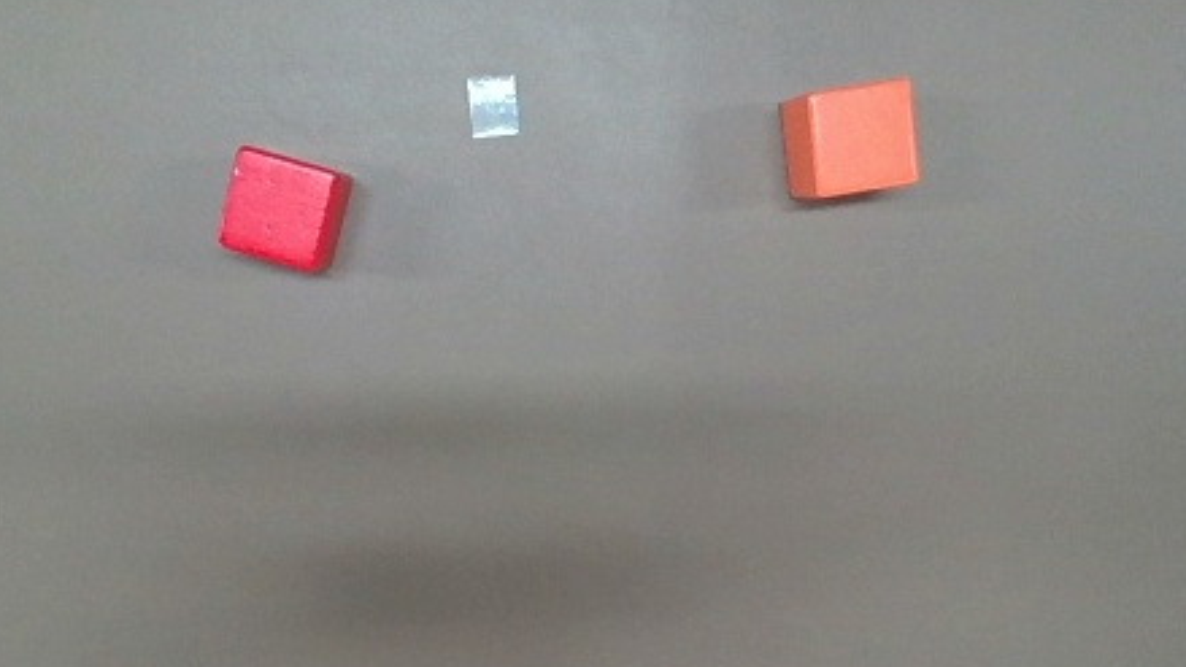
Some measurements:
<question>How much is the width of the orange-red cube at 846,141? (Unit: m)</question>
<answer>That'd be about 0.063 m.</answer>
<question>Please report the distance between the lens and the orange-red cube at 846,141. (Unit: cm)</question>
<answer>It's about 50.0 cm away.</answer>
